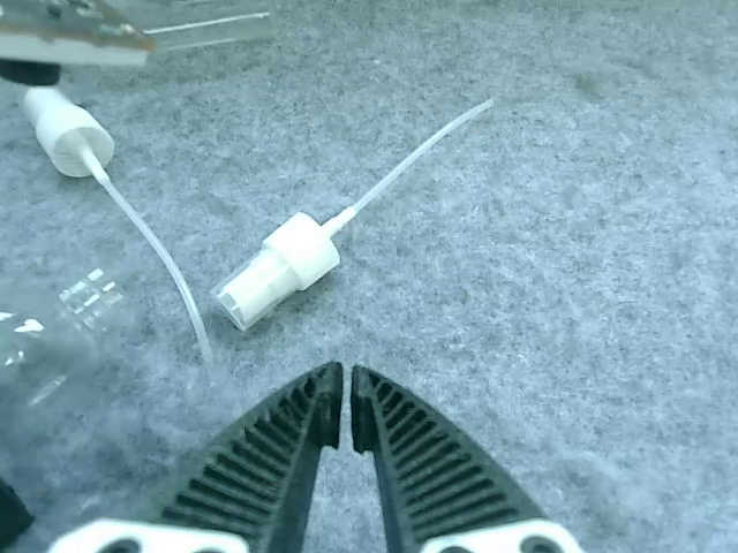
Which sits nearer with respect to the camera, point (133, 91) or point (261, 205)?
point (261, 205)

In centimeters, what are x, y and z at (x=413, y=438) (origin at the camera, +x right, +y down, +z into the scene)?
(0.6, 3.2, 10.2)

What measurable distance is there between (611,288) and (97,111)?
0.222 meters

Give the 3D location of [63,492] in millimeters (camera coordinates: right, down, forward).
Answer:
(-92, 62, 151)

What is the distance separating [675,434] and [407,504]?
0.119m

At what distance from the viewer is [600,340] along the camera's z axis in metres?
0.179

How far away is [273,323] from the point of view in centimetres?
17.8

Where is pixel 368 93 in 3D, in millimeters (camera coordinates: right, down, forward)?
(-6, -83, 236)

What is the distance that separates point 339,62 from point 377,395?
0.597 feet

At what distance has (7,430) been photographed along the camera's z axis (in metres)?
0.159

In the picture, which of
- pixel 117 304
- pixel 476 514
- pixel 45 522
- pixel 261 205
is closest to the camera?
pixel 476 514

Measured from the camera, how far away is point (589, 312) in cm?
18.4

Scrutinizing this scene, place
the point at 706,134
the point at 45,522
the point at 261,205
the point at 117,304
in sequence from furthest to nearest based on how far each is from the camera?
the point at 706,134 → the point at 261,205 → the point at 117,304 → the point at 45,522

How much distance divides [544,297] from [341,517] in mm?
100

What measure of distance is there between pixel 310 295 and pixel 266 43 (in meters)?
0.140

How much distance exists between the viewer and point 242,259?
19.1 centimetres

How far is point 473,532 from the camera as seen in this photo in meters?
0.076

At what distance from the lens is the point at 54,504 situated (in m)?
0.149

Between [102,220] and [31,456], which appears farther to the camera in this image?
[102,220]

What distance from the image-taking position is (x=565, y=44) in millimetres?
257

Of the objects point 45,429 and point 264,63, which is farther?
point 264,63

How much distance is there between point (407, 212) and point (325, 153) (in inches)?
1.76

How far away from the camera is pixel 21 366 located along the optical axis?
0.552 feet
